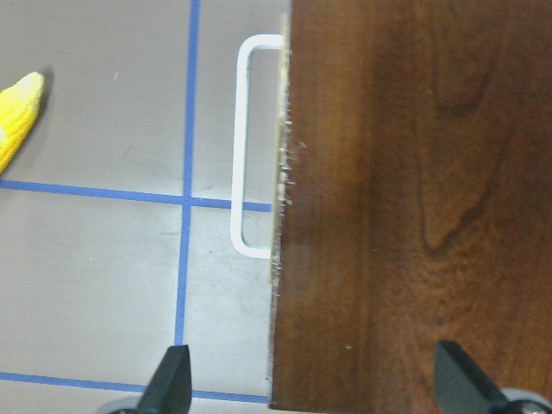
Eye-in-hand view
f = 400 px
To aim the TCP right at the white handle, is that up or down in the image? up
Along the gripper's pointing direction, how far is the fingertip plane from the white handle, in cm? Just the number. 30.6
How far is the white handle laterally from where the fingertips are, in cm? left by 2.1
